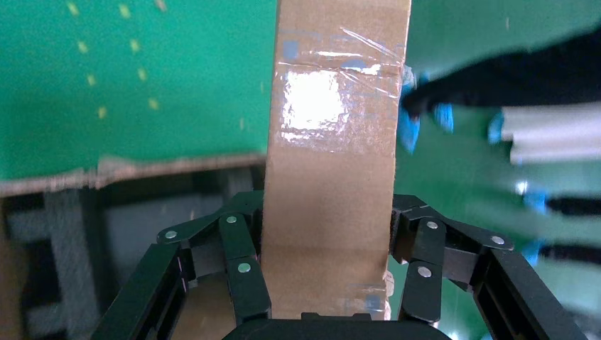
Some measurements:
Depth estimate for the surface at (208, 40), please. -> Maybe 576 mm.
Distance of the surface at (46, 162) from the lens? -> Close to 484 mm.
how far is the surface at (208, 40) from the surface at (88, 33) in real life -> I get 190 mm.
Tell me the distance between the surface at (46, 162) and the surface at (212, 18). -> About 370 mm, straight-line.
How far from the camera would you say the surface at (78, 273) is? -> The camera is 468 mm from the surface at (78, 273).
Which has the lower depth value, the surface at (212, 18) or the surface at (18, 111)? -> The surface at (18, 111).
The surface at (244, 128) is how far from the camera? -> Roughly 590 mm from the viewpoint.
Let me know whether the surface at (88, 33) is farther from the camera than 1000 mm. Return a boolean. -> False
